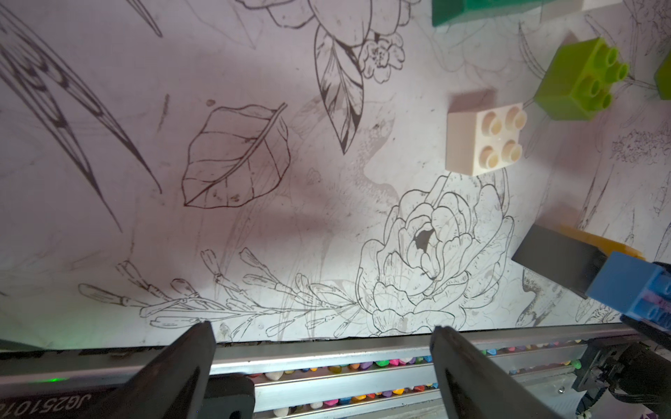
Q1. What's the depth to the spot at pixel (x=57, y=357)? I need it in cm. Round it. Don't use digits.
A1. eleven centimetres

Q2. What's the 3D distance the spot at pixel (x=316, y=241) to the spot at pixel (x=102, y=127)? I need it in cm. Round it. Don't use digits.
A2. ten centimetres

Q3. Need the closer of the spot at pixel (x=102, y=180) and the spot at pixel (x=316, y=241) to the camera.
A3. the spot at pixel (x=102, y=180)

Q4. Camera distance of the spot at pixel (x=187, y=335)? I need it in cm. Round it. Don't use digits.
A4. eight centimetres

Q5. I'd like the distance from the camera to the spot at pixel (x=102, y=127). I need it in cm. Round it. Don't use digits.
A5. nine centimetres

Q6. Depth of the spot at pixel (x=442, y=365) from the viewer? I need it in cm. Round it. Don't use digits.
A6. nine centimetres

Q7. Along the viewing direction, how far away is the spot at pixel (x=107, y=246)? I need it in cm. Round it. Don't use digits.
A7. ten centimetres

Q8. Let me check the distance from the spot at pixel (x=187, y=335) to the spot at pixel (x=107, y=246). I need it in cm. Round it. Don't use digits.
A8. five centimetres

